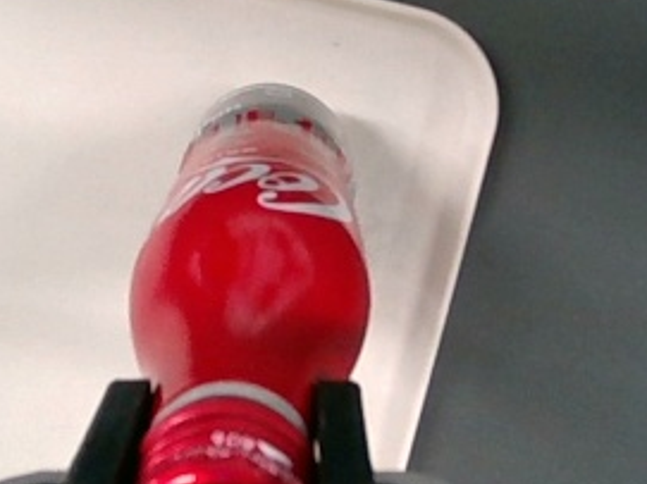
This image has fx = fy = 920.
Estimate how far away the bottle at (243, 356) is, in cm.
17.8
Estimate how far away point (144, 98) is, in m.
0.34
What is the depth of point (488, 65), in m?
0.33
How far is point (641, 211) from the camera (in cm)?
33.0
